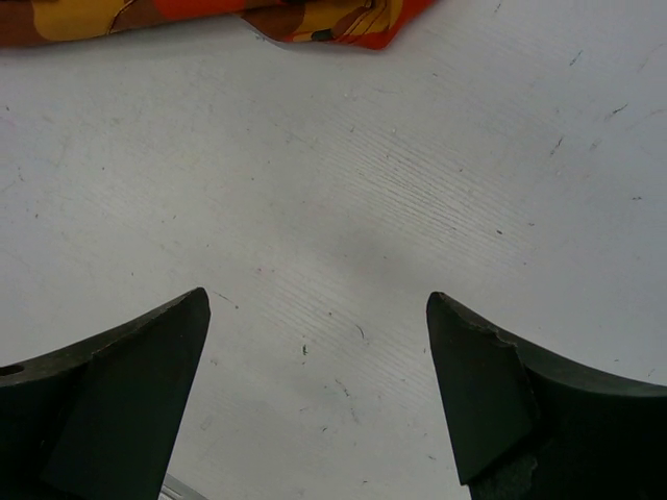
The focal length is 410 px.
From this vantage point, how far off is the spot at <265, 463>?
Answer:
~12.7 inches
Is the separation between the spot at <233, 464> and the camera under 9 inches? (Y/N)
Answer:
N
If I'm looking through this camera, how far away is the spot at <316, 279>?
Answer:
~12.0 inches
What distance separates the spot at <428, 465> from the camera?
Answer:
~12.0 inches
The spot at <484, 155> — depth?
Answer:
~11.2 inches
